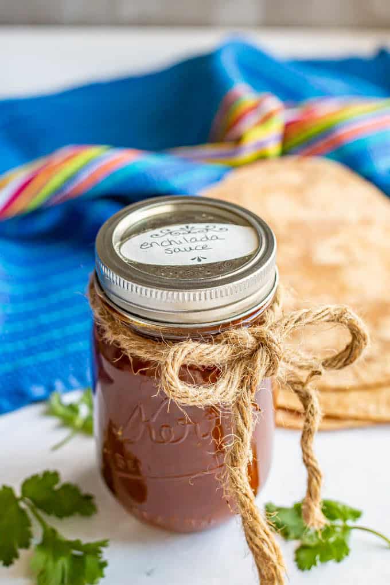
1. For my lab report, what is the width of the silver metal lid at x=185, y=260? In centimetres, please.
About 7.0 centimetres.
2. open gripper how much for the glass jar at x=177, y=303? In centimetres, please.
7.3 centimetres
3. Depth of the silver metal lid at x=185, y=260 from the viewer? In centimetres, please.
40.6 centimetres from the camera.
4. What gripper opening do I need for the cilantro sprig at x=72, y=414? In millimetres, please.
Just about 28 millimetres.
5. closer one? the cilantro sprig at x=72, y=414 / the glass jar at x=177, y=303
I'd say the glass jar.
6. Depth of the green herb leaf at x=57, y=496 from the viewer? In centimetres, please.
Its depth is about 45.6 centimetres.
